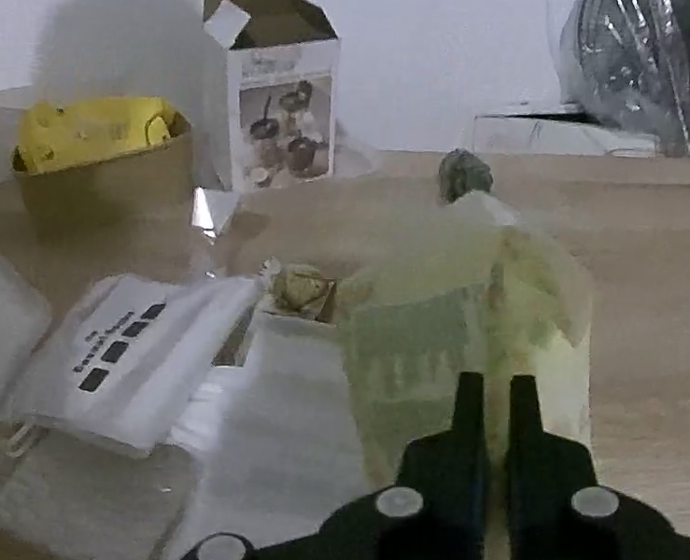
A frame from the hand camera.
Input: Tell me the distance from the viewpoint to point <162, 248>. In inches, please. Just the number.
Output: 15.7
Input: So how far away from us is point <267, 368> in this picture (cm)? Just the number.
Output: 29.6
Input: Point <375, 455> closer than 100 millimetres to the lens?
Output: No
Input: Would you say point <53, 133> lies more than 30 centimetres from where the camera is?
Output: Yes
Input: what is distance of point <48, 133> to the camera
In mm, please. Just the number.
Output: 441
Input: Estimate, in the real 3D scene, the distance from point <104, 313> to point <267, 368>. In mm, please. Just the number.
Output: 100
